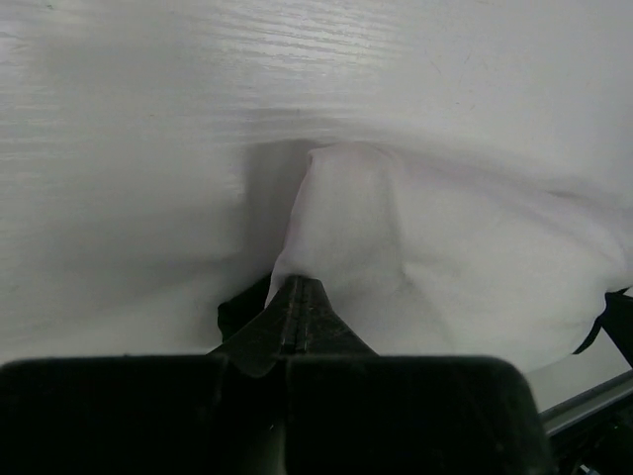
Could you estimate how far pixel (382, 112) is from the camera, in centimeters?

16.7 cm

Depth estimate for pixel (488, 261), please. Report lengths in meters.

0.192 m

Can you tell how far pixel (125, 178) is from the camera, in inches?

5.2 in

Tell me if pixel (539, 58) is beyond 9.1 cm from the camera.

yep

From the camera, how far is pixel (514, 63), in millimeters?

189 mm

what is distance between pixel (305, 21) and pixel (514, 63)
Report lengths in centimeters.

11.4 cm

